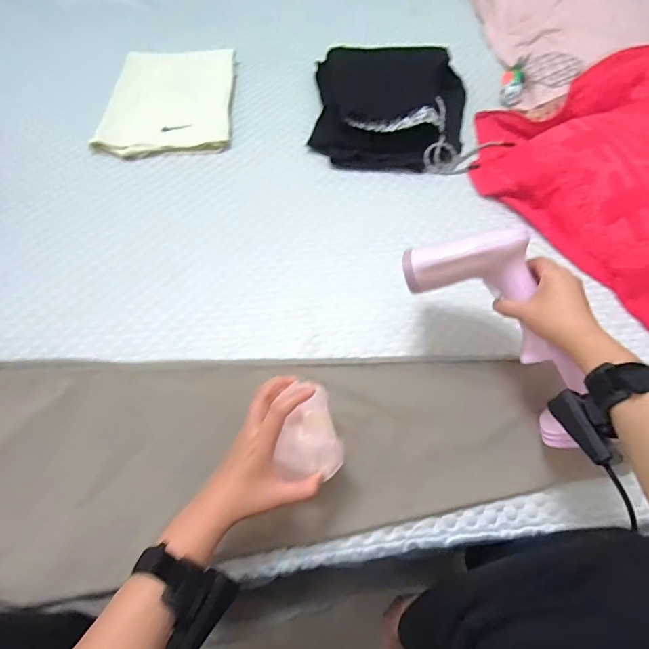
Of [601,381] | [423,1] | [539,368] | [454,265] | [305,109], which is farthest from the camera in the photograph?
[423,1]

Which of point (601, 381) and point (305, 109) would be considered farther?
point (305, 109)

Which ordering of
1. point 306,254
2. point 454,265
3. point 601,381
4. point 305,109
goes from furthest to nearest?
point 305,109
point 306,254
point 454,265
point 601,381

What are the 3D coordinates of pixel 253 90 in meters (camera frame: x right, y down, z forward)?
(-0.147, -0.487, 0.868)

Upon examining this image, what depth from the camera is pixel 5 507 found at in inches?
18.08

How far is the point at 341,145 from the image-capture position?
0.74 meters

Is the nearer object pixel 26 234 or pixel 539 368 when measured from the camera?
pixel 539 368

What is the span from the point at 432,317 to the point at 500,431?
0.569 feet

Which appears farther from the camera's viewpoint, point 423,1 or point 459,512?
point 423,1

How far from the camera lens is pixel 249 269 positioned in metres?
0.63

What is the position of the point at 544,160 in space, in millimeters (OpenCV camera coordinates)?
(348, -259, 662)

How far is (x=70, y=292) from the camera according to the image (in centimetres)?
62.5

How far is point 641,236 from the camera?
0.58m

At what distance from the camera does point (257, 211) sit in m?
0.70

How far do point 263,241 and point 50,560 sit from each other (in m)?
0.48

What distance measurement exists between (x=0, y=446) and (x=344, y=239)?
1.739ft

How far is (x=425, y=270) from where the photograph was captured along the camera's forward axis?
17.75 inches

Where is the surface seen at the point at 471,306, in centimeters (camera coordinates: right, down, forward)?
(20.9, -2.5, 59.2)

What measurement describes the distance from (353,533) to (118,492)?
272mm

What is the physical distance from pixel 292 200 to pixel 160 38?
82.8cm

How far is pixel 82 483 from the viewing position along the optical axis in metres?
0.47

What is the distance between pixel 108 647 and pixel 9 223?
2.166 ft

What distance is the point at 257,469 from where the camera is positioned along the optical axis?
383mm
